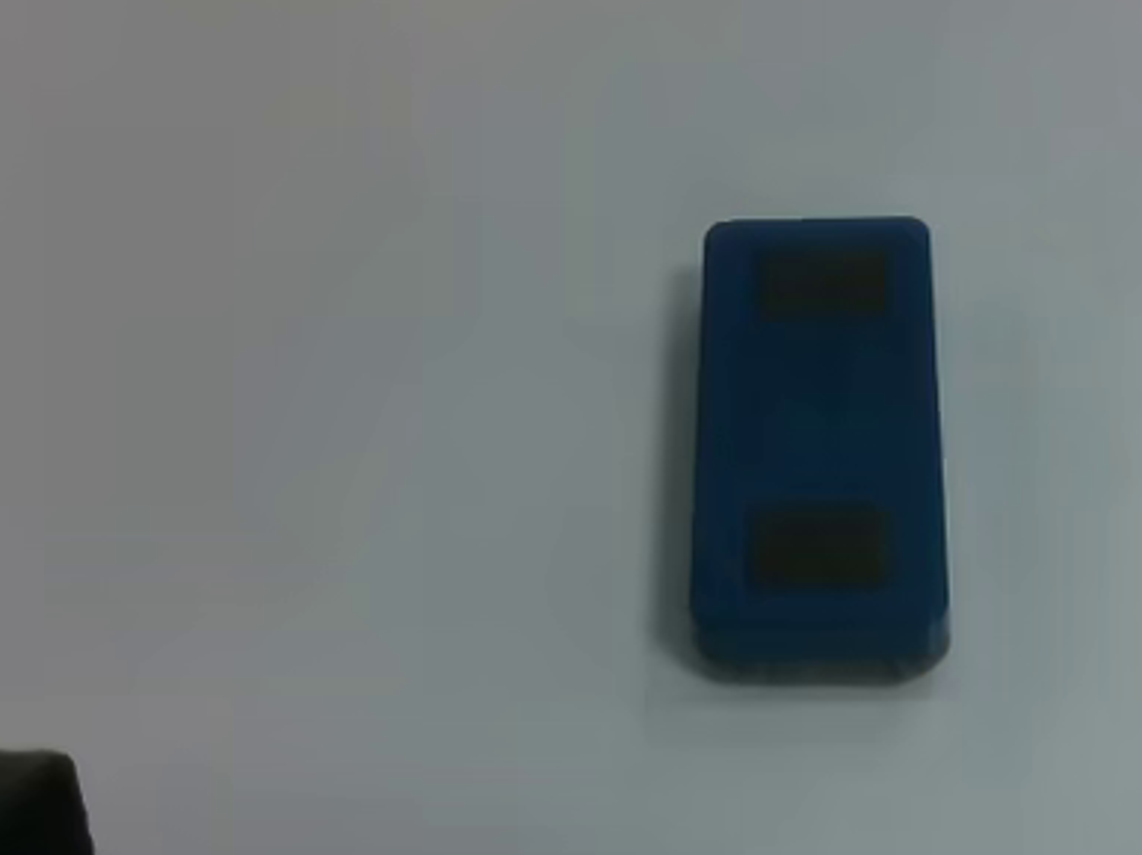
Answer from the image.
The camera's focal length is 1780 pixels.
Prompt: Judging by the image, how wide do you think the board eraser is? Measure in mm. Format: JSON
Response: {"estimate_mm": 53}

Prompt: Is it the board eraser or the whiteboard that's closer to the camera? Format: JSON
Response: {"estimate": "board eraser"}

